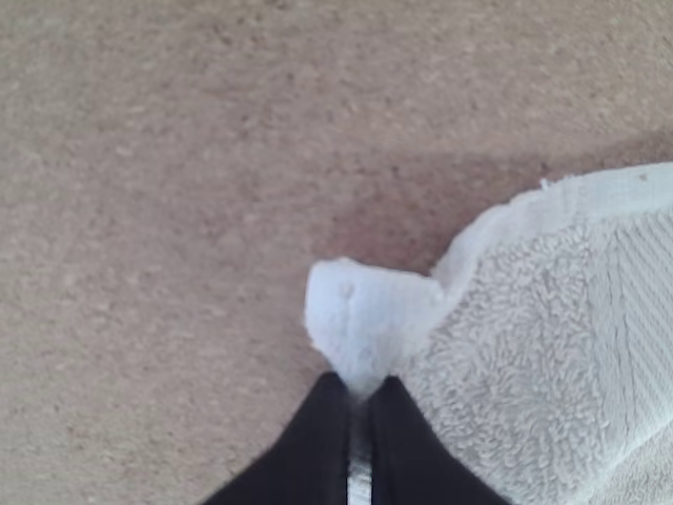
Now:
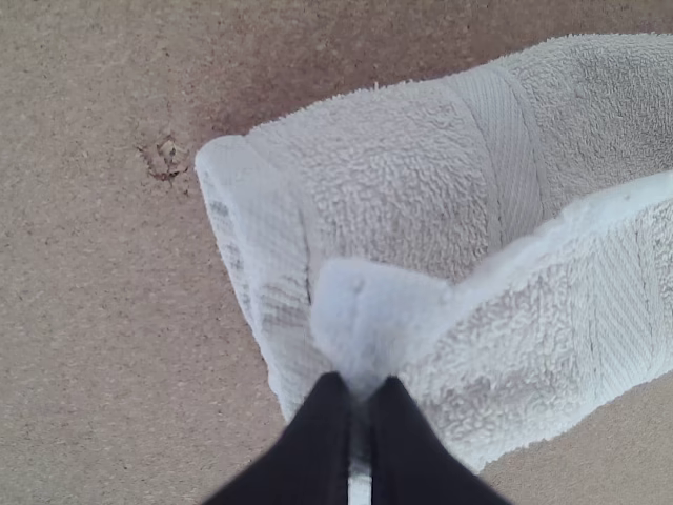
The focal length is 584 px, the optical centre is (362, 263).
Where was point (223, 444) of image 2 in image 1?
out of view
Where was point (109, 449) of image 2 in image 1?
out of view
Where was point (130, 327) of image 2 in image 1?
out of view
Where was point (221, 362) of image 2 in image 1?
out of view
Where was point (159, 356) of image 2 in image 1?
out of view
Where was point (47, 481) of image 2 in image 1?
out of view
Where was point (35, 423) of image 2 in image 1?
out of view
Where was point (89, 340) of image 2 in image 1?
out of view
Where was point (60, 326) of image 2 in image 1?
out of view
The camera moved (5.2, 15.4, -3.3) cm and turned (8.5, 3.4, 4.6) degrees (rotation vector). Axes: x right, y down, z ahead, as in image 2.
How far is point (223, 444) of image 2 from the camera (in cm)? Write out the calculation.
Match in image 1: out of view, so can't triangulate
Depth by eye ~ 17.5 cm
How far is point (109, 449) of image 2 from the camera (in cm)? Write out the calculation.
Match in image 1: out of view, so can't triangulate
Depth by eye ~ 16.6 cm
